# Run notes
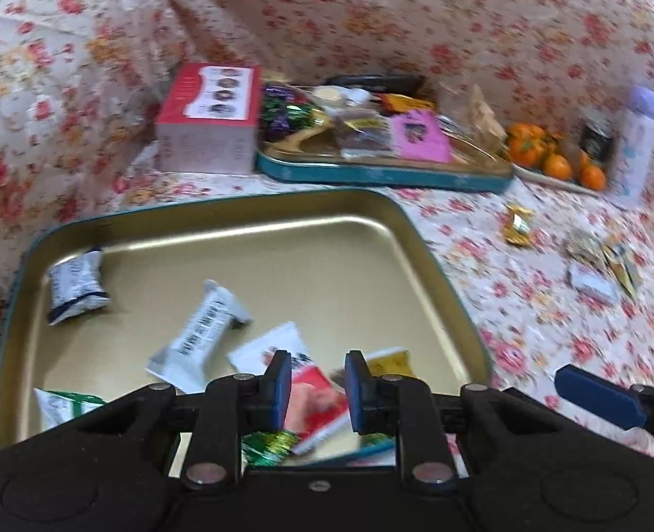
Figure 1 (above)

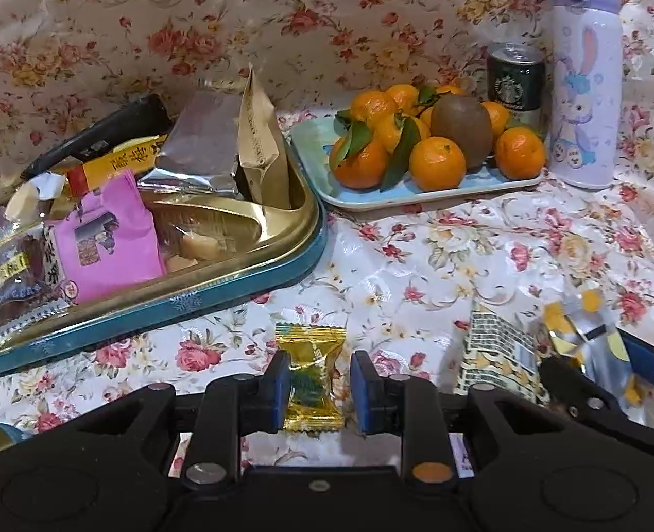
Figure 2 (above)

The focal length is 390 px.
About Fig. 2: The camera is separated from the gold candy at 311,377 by 16.6cm.
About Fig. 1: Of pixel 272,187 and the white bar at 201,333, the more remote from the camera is pixel 272,187.
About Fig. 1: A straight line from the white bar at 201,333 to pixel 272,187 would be 19.3cm long.
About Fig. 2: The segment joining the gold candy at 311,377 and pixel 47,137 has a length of 33.1cm.
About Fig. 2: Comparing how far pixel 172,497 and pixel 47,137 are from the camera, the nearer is pixel 172,497.
